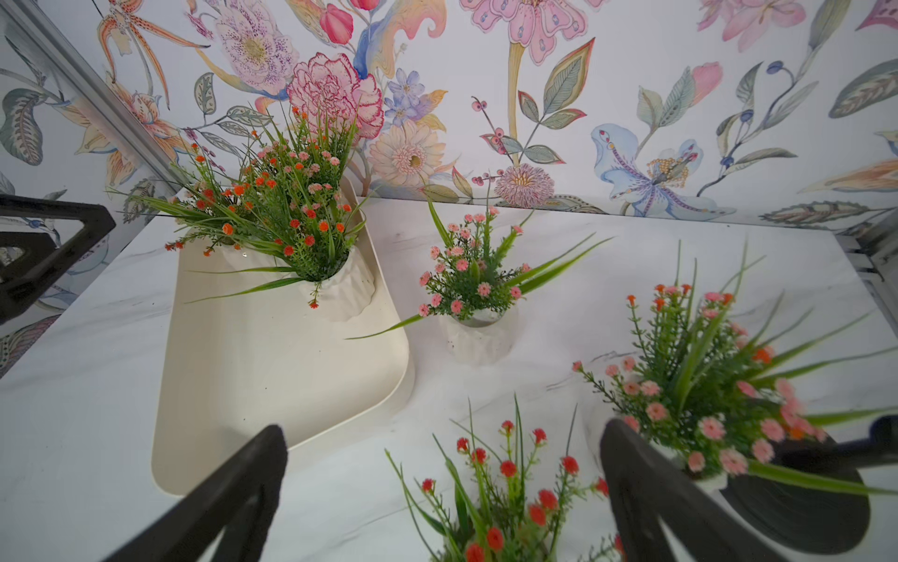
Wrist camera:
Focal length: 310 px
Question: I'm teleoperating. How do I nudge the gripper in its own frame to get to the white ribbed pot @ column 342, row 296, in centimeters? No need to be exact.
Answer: 12 centimeters left, 11 centimeters down, 27 centimeters forward.

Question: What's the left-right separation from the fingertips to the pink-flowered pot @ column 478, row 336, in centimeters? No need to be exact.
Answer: 4 centimeters right.

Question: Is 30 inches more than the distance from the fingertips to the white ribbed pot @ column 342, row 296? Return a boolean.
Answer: True

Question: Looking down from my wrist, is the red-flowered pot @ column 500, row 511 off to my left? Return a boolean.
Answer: False

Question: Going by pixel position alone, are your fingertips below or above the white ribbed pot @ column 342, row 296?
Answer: Below.

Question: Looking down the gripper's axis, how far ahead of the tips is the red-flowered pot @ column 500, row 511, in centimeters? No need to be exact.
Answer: 4 centimeters.

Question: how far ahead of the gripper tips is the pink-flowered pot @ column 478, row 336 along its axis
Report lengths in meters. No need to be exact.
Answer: 0.19 meters.

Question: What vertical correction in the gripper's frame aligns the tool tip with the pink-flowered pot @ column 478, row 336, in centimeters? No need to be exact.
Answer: 11 centimeters down.

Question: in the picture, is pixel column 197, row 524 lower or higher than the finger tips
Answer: Lower.

